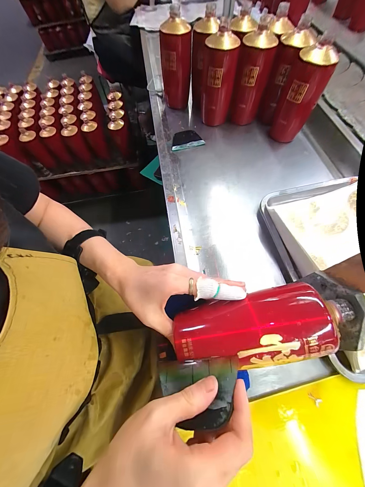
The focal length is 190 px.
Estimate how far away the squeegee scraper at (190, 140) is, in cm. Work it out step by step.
Edge pixels: (171, 149), (204, 141)
Actual size ~ 9.5 cm
Apparent size = sqrt((204 - 171)**2 + (149 - 141)**2) = 34 px
Depth = focal length * actual size / apparent size = 190 * 9.5 / 34 = 53.1 cm
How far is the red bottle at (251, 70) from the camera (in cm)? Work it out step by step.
Edge pixels: (267, 14), (236, 125)
Actual size ~ 31.2 cm
Apparent size = sqrt((267 - 236)**2 + (125 - 14)**2) = 115 px
Depth = focal length * actual size / apparent size = 190 * 31.2 / 115 = 51.5 cm
